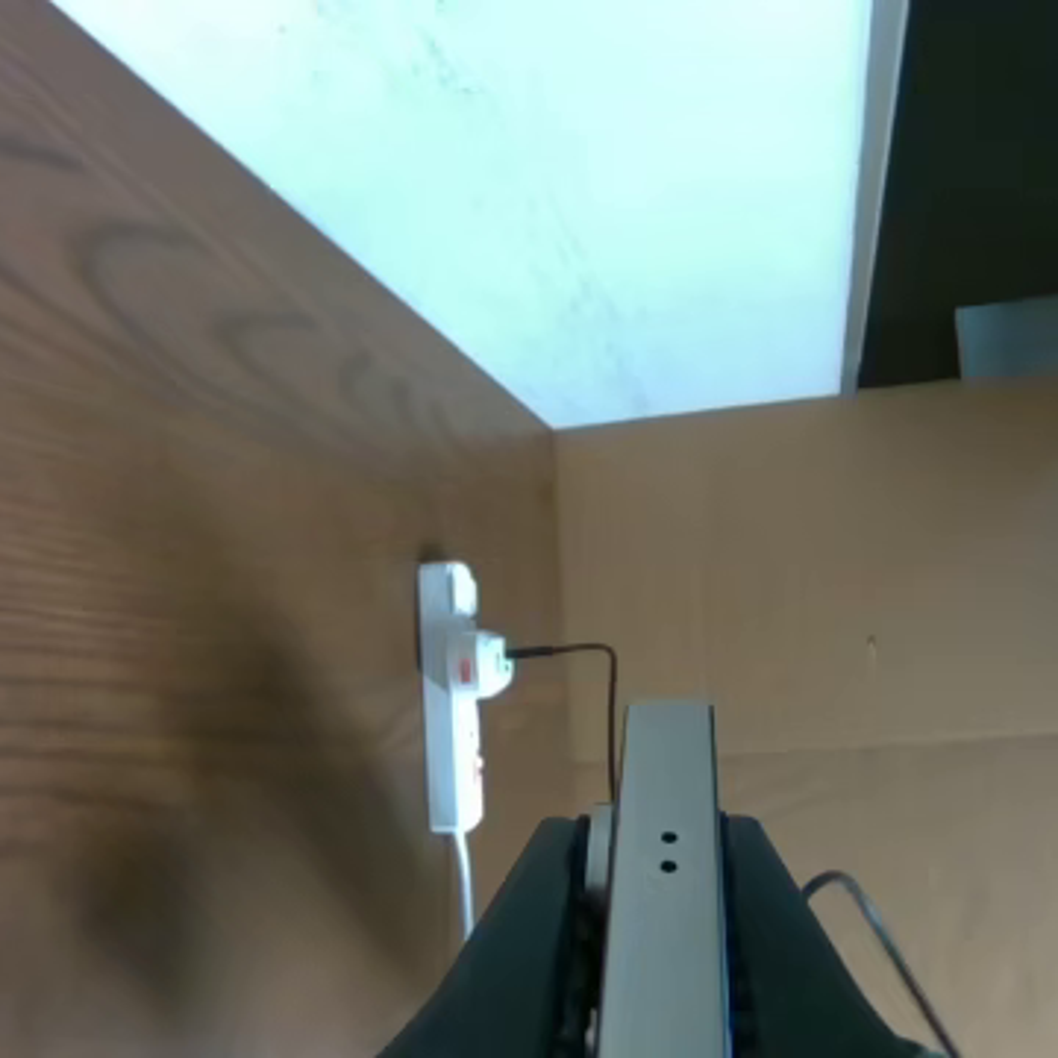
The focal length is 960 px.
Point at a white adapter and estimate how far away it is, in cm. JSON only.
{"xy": [465, 665], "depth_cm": 71.1}
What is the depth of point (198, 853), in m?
0.451
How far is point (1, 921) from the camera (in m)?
0.341
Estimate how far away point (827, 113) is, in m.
0.537
